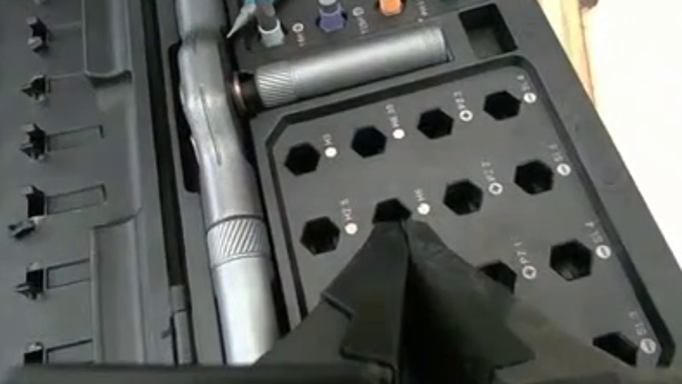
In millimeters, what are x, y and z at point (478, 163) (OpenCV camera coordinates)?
(32, -7, 132)

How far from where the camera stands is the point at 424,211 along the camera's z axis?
12.8 cm

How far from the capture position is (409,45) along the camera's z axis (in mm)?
144

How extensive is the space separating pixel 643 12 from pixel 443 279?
0.131 metres

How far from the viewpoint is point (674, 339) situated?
0.110 metres

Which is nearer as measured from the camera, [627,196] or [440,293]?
[440,293]

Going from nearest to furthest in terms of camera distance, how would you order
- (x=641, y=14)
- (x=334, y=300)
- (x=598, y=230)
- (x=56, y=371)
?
(x=56, y=371) → (x=334, y=300) → (x=598, y=230) → (x=641, y=14)

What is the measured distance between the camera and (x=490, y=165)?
0.132 meters

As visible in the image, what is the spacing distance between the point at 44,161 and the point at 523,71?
0.128 metres

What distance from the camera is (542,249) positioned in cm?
12.1

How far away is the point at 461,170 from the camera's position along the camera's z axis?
0.432 ft

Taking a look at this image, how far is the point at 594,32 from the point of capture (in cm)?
16.5

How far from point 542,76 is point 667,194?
4.5 cm

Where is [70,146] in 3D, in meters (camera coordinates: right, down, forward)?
(-0.073, -0.012, 0.149)

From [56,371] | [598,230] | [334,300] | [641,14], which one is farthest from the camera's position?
[641,14]

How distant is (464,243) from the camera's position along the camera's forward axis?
12.4 cm

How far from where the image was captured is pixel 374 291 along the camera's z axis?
78 mm

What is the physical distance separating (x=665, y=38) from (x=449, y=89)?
7.3cm

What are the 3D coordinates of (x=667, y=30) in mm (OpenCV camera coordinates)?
(96, -48, 163)

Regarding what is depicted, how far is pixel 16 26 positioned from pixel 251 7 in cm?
7.7

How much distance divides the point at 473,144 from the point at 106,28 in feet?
0.360

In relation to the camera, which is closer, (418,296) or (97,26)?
(418,296)

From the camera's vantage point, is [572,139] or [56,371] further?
[572,139]
